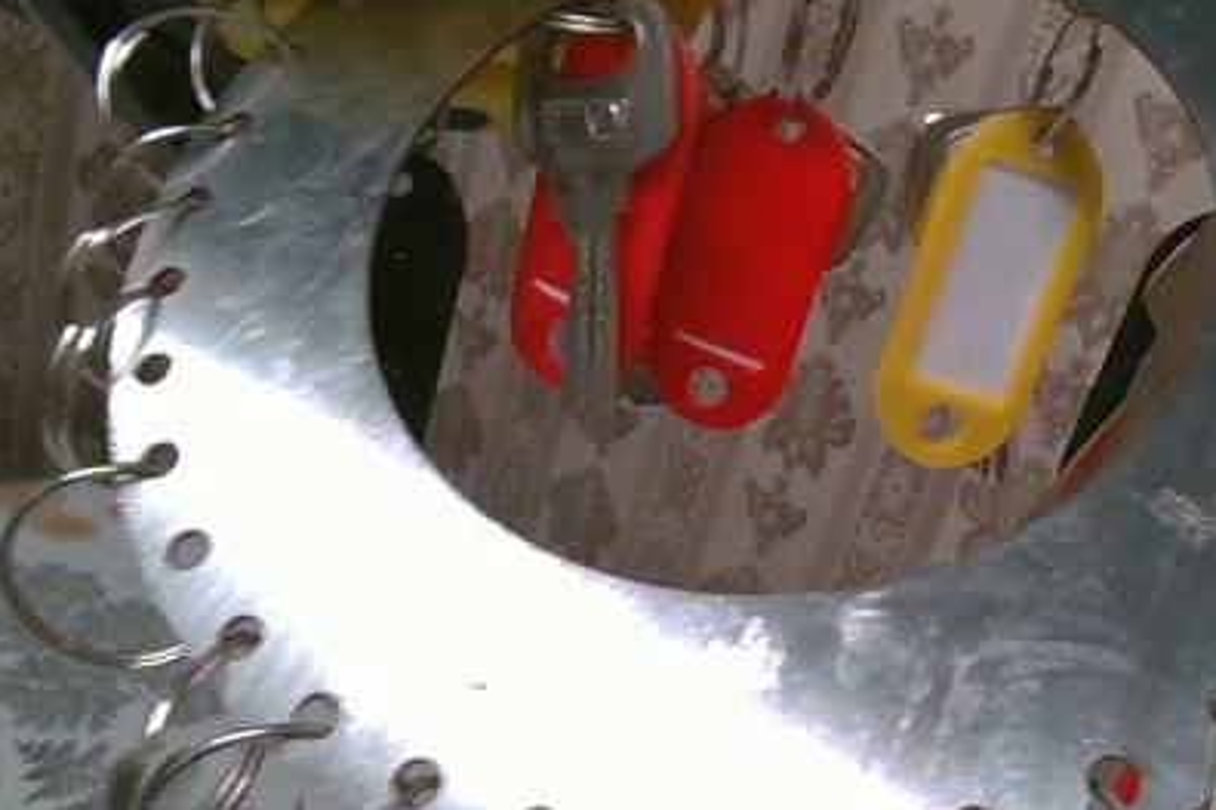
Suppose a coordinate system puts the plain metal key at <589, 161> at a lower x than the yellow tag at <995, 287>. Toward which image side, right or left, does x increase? Right.
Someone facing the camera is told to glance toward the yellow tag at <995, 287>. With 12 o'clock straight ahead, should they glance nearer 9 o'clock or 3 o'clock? 9 o'clock.
